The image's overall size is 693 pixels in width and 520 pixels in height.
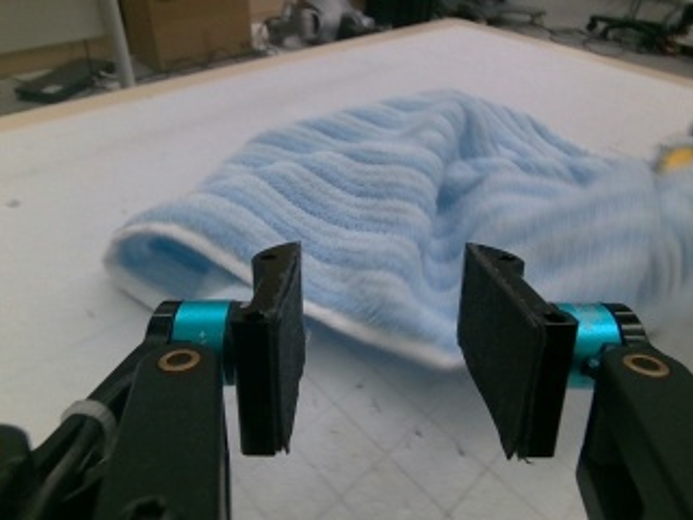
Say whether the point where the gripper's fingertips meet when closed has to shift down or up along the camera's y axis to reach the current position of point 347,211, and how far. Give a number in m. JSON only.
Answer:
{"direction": "up", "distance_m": 0.027}

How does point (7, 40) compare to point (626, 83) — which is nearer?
point (626, 83)

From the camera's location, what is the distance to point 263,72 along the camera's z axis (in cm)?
40.0

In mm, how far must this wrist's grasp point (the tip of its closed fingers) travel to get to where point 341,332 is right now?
61

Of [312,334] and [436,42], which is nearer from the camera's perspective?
[312,334]

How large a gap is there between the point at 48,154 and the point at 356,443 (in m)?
0.251

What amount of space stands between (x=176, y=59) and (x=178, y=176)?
2125 millimetres

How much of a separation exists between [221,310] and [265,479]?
8.1 centimetres

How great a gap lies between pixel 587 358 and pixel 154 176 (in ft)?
0.803

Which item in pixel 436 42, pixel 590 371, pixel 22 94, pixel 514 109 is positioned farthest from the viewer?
pixel 22 94

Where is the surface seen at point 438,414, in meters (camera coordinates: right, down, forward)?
(0.030, 0.051, 0.156)

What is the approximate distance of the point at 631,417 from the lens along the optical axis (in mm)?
62

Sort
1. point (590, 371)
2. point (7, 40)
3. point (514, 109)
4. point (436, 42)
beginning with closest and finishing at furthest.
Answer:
point (590, 371), point (514, 109), point (436, 42), point (7, 40)

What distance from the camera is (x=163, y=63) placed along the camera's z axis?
80.99 inches

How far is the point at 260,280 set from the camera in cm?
8.5

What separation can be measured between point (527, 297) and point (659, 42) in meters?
3.671

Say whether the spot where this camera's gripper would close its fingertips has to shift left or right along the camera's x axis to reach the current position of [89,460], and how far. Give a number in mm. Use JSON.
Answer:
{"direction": "left", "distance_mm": 40}

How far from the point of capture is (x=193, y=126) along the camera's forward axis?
1.026 feet

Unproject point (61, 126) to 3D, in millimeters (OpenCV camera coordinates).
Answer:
(-187, -88, 302)

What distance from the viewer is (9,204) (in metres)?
0.234

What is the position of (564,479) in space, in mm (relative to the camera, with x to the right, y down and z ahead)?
(65, 66, 141)

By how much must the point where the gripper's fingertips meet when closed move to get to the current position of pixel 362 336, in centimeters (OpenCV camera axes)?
(-0.3, 2.1, 5.4)

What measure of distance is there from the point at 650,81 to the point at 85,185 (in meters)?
0.485

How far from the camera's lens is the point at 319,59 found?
43.5cm

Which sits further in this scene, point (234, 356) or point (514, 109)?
point (514, 109)

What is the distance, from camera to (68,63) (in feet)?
6.350

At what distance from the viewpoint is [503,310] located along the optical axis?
87mm
